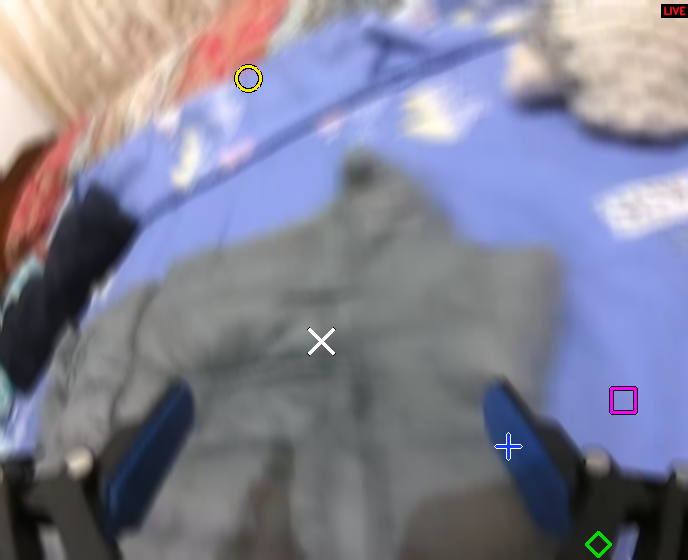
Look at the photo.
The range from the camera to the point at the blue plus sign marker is 9 cm.
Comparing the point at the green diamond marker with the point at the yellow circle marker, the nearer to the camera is the point at the green diamond marker.
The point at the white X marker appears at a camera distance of 17 cm.
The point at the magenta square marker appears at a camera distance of 12 cm.
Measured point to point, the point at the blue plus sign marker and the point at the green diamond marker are 5 cm apart.
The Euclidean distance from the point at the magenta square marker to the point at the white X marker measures 15 cm.
